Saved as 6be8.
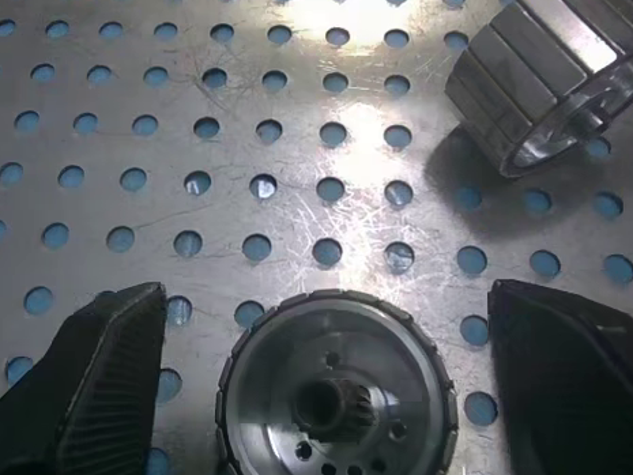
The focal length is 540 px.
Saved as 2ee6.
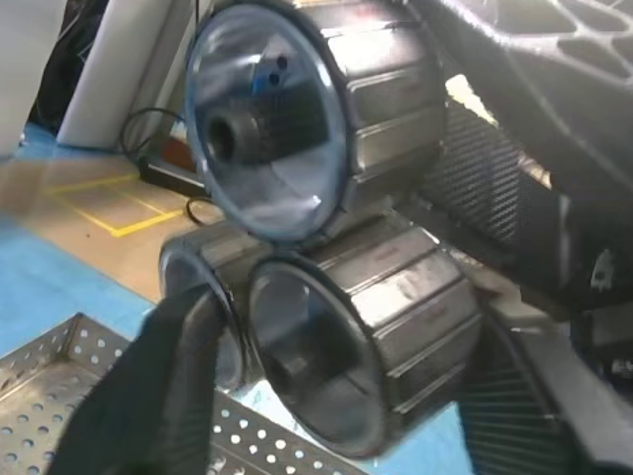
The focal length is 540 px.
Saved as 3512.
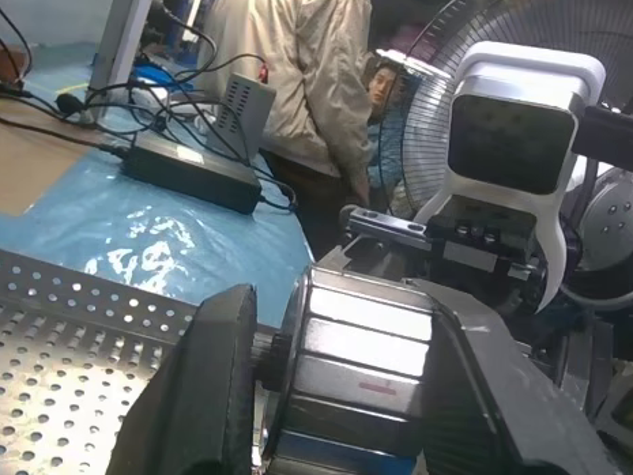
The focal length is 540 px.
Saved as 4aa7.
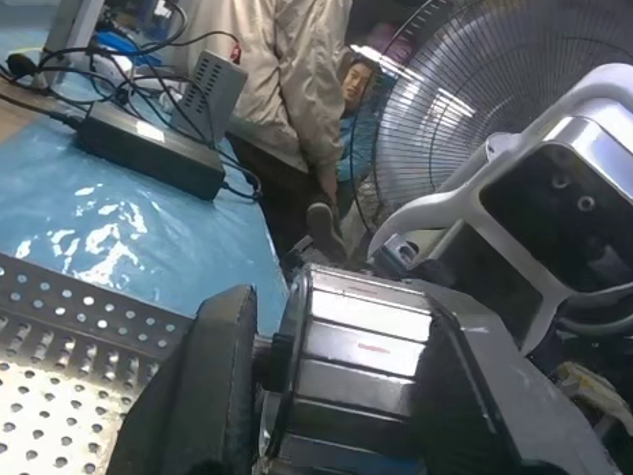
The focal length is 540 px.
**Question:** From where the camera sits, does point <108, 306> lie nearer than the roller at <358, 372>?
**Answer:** No

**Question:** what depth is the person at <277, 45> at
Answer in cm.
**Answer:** 135.4

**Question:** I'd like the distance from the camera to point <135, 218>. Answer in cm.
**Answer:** 57.2

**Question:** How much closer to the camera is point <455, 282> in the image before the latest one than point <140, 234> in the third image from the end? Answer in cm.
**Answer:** 47.4

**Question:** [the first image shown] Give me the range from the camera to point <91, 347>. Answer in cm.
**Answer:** 7.0

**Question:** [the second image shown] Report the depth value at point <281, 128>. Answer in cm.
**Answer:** 8.1

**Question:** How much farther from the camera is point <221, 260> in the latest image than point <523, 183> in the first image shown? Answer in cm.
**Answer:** 46.0

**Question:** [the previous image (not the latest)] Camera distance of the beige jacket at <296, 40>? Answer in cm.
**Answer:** 138.1

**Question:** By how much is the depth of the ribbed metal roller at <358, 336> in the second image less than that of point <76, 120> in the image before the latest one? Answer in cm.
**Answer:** 81.8

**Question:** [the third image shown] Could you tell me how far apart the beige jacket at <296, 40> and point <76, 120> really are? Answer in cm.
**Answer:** 67.8

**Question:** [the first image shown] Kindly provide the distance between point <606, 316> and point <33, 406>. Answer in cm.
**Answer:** 8.0

